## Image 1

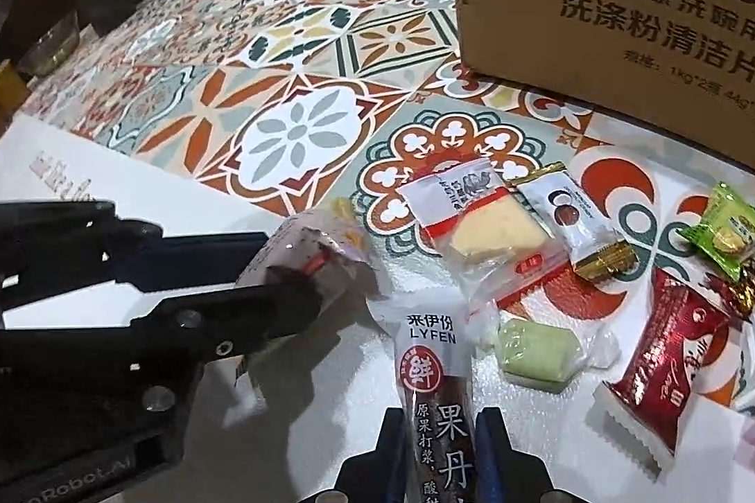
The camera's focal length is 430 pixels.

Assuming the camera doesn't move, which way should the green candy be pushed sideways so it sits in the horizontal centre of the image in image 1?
left

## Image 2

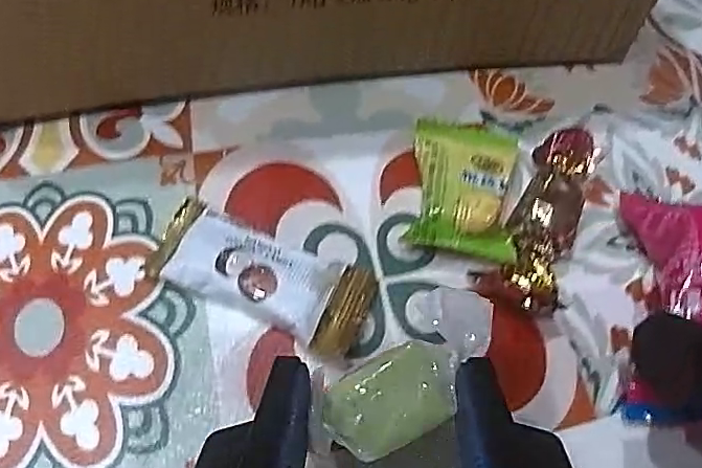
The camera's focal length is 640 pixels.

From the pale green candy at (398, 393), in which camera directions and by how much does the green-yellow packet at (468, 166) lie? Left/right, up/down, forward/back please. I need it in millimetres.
21 mm to the right, 50 mm up, 49 mm forward

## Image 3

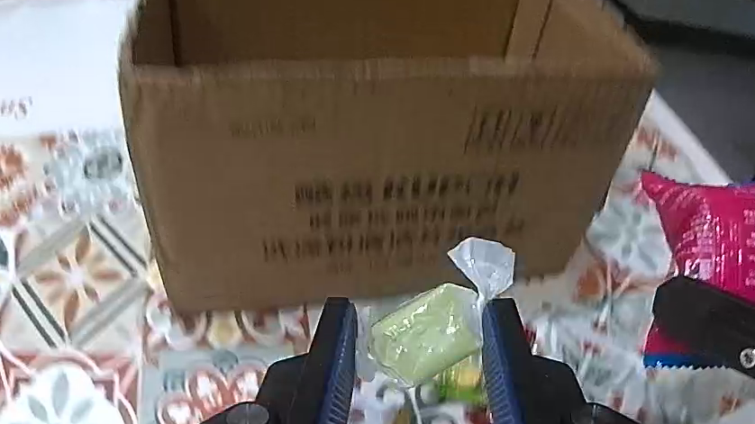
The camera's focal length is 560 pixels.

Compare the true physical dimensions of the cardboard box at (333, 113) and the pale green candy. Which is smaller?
the pale green candy

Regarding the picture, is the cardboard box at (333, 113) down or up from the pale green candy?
up

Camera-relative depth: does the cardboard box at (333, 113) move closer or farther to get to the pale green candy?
closer

